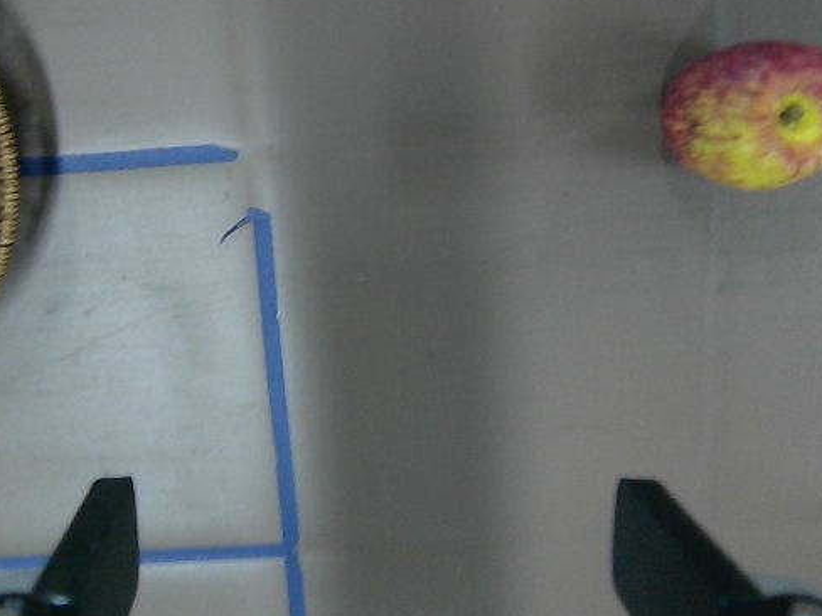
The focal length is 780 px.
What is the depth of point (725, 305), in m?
0.416
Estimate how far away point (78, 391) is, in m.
0.434
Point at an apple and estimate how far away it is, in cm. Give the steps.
Pixel: (745, 118)
Edges: (745, 42), (745, 189)
Size in the image = 189 − 42 = 147 px
Physical size ≈ 6.5 cm
Distance from the camera = focal length × physical size ÷ size in the image = 780 × 6.5 ÷ 147 = 34.5 cm
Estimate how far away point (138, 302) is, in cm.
42.2
